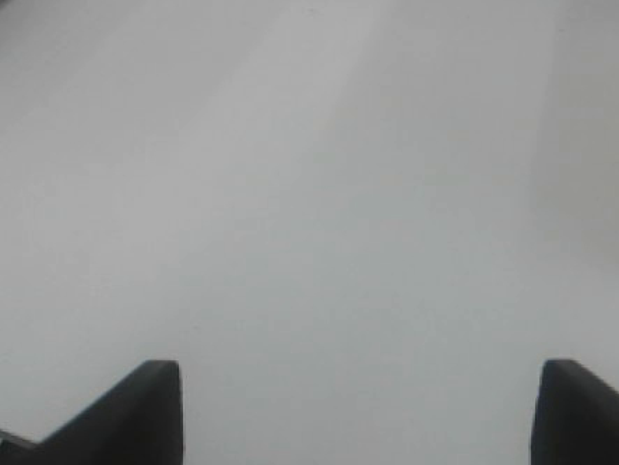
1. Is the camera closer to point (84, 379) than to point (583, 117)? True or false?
True.
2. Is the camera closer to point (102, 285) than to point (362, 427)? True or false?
False.
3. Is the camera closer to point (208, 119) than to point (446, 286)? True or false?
False.
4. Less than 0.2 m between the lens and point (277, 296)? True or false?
False.
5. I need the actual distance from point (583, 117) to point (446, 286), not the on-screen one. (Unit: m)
0.198
